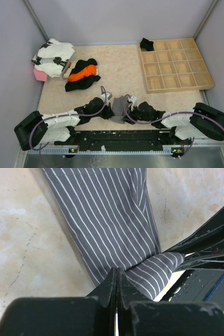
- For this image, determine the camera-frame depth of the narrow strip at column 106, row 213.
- around 157 millimetres
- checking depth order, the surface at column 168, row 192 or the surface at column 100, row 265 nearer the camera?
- the surface at column 100, row 265
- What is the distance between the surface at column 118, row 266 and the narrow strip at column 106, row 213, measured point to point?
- around 57 millimetres
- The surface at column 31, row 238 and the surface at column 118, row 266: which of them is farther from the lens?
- the surface at column 118, row 266
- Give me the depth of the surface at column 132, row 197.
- around 166 millimetres
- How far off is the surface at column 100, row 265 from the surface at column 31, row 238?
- around 67 millimetres
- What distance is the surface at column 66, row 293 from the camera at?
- around 152 millimetres
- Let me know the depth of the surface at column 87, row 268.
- around 155 millimetres
